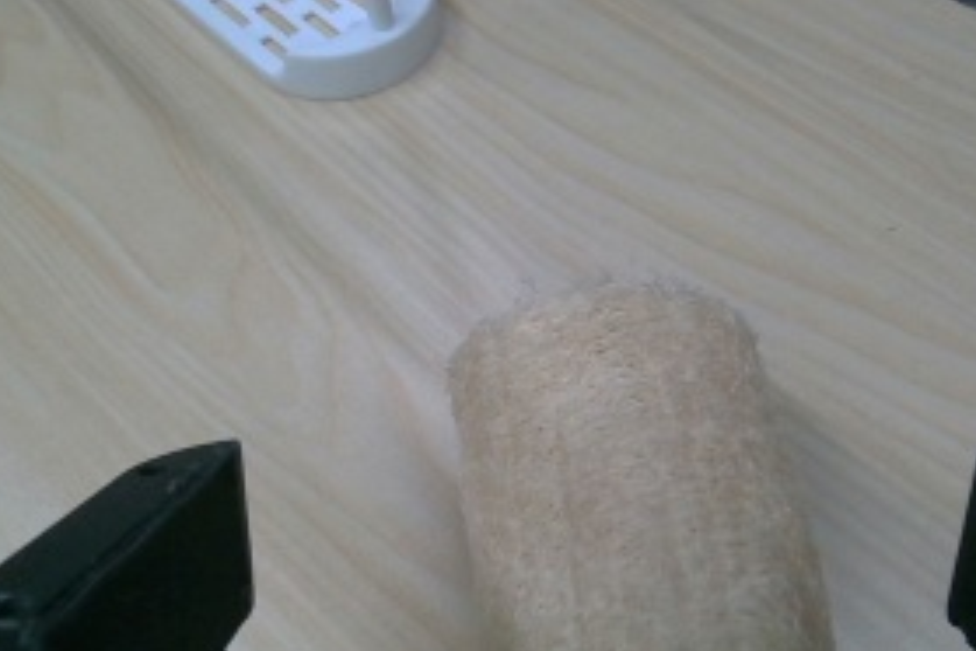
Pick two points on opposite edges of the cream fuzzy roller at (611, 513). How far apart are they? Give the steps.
Actual size ≈ 5.6 cm
Opposite edges: (470, 547), (787, 472)
Size in the image = √((787 - 470)² + (547 - 472)²) = 326 px
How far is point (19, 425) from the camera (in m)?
0.194
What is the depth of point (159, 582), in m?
0.071
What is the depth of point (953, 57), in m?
0.253
